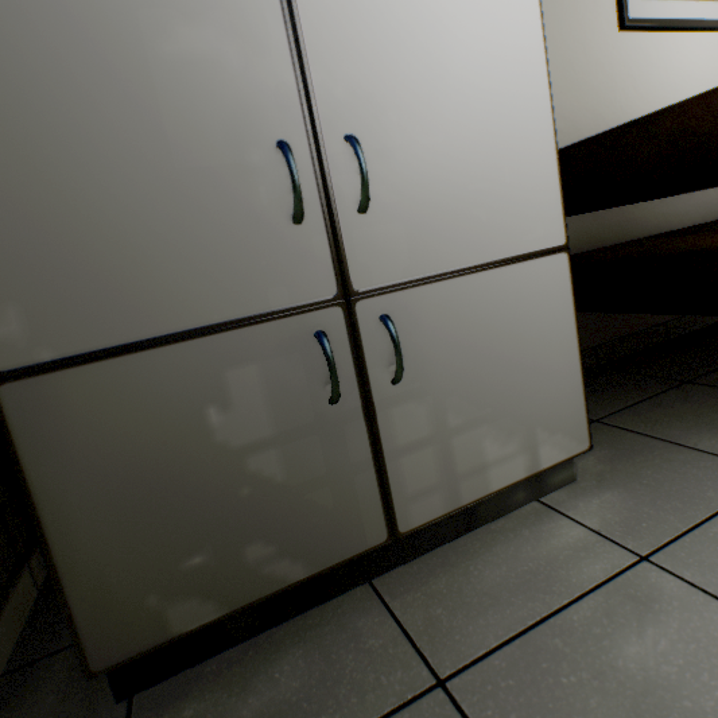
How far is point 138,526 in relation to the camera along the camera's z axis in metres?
0.74

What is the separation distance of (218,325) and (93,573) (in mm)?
463

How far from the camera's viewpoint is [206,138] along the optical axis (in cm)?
71

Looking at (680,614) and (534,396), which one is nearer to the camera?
(680,614)

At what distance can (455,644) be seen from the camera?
0.82 meters

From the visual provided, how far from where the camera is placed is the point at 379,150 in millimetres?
836

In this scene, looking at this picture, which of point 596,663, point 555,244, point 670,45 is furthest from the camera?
point 670,45

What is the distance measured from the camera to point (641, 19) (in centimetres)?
194

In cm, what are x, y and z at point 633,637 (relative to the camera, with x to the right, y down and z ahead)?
(46, 47, 77)

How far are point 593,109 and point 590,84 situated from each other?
109mm

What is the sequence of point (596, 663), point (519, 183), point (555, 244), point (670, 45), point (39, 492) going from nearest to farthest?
point (39, 492) → point (596, 663) → point (519, 183) → point (555, 244) → point (670, 45)

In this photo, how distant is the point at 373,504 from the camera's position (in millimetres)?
930

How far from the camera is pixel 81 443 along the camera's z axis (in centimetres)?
69

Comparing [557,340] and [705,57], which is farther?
[705,57]

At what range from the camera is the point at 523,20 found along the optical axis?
0.93 meters

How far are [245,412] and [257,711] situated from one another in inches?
19.6

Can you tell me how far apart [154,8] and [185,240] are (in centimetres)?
37

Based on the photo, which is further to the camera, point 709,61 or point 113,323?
point 709,61

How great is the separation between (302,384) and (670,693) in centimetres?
73

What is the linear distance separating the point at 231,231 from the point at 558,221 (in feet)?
2.54

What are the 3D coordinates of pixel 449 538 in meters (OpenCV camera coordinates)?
(0.22, 0.43, 1.09)

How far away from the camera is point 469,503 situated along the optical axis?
1.03 m

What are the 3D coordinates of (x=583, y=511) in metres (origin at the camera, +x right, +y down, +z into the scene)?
(0.55, 0.37, 1.11)
